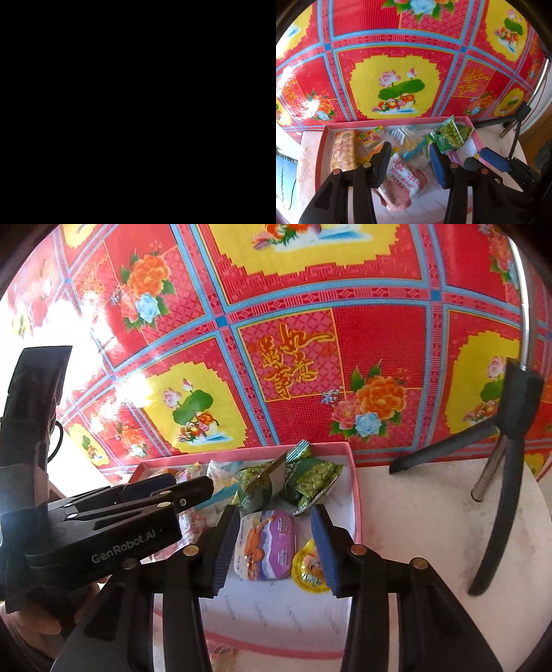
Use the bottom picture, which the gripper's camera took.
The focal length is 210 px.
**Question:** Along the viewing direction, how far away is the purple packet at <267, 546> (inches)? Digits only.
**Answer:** 5.9

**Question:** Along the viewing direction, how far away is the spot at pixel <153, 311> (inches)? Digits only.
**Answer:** 4.6

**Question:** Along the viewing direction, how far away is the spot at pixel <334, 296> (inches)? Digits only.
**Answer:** 3.9

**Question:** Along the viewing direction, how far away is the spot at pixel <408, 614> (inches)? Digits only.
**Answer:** 1.8

